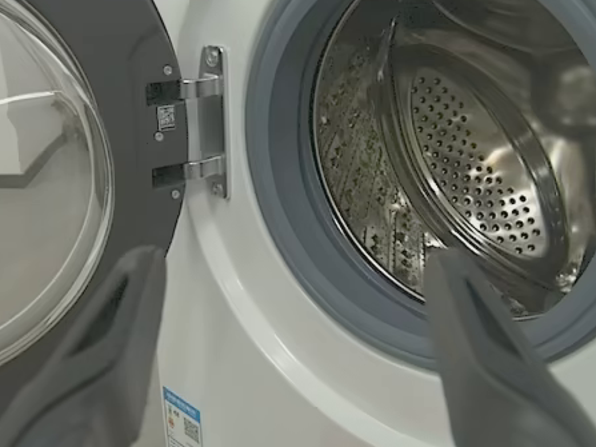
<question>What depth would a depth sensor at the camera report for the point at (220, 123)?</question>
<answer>Relative to the camera, the point at (220, 123) sits at a depth of 0.572 m.</answer>
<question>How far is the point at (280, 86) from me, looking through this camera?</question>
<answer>The camera is separated from the point at (280, 86) by 0.539 m.</answer>
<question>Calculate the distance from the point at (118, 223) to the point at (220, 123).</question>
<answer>As the crow flies, the point at (118, 223) to the point at (220, 123) is 0.125 m.</answer>
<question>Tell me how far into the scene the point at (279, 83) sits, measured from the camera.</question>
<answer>The distance from the camera to the point at (279, 83) is 0.533 m.</answer>
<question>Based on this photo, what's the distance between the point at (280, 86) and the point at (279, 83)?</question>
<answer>In the real scene, the point at (280, 86) and the point at (279, 83) are separated by 0.006 m, point to point.</answer>
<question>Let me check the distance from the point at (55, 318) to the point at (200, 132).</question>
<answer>The distance from the point at (55, 318) to the point at (200, 132) is 0.193 m.</answer>
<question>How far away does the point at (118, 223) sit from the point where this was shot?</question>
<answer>In this image, the depth of the point at (118, 223) is roughly 0.532 m.</answer>
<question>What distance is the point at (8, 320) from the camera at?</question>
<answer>The distance between the lens and the point at (8, 320) is 0.502 m.</answer>
